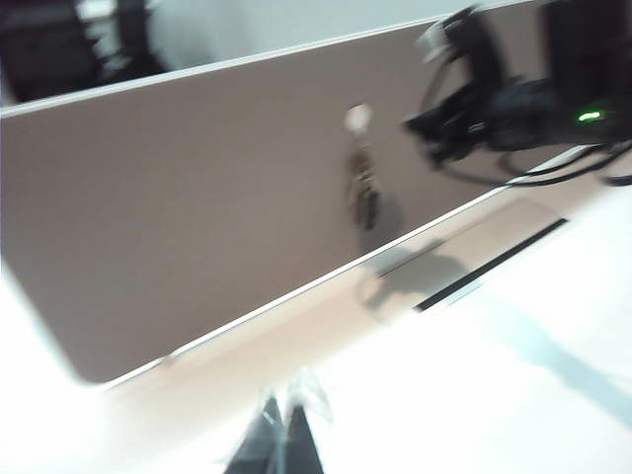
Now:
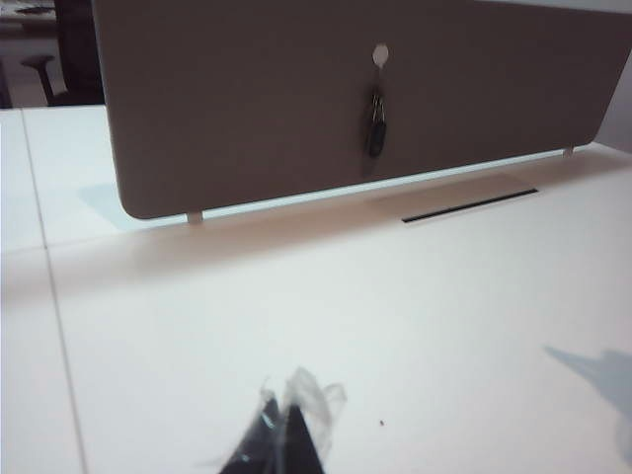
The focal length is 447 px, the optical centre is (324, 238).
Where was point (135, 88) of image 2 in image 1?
[53, 260]
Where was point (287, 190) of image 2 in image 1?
[276, 292]
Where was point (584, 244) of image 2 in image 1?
out of view
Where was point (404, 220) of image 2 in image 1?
[420, 306]
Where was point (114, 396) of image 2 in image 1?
out of view
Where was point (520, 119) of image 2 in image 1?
hidden
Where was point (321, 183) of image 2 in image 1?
[314, 271]
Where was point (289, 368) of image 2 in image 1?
out of view
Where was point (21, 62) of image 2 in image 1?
out of view
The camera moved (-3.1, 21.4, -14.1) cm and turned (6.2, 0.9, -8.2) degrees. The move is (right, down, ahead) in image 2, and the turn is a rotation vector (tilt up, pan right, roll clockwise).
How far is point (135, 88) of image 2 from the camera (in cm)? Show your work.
In image 1: (53, 260)
Lens distortion: small
With the camera's turn undone = (53, 260) rotated by (-6.2, -0.9, 8.2) degrees = (38, 269)
Parallax in y = 269 − 88 = 181 px
Pixels from centre = 269 − 238 = 31 px
Depth = (focal length × move down − pixels from centre × move ahead) ÷ parallax = (447 × 21.4 − 31 × (-14.1)) ÷ 181 = (9565.8 − (-437.1)) ÷ 181 = 10002.9 ÷ 181 = 55.3 cm
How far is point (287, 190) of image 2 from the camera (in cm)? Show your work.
In image 1: (276, 292)
Lens distortion: small
With the camera's turn undone = (276, 292) rotated by (-6.2, -0.9, 8.2) degrees = (257, 334)
Parallax in y = 334 − 190 = 144 px
Pixels from centre = 334 − 238 = 96 px
Depth = (focal length × move down − pixels from centre × move ahead) ÷ parallax = (447 × 21.4 − 96 × (-14.1)) ÷ 144 = (9565.8 − (-1353.6)) ÷ 144 = 10919.4 ÷ 144 = 75.8 cm
